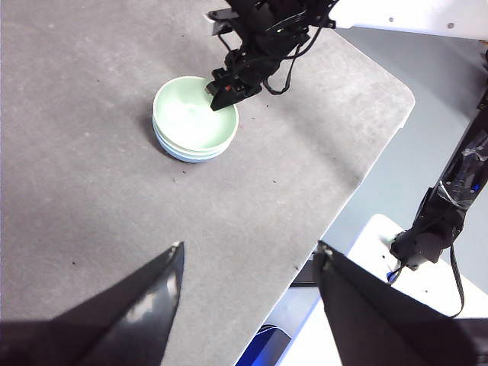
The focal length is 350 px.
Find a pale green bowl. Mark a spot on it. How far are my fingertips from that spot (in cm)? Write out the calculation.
Where the fingertips would meet: pixel (249, 253), depth: about 13.3 cm
Pale green bowl: pixel (185, 118), depth: about 60.1 cm
Ahead = object depth - fingertip depth = 60.1 - 13.3 = 46.8 cm
Right of the fingertips: about -11.1 cm
Down from the fingertips: about -14.0 cm
Straight-line distance = sqrt(ahead^2 + right^2 + down^2) = sqrt(46.8^2 + (-11.1)^2 + (-14.0)^2) = 50.1 cm
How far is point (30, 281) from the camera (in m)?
0.45
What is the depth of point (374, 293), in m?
0.09
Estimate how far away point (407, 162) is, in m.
1.93
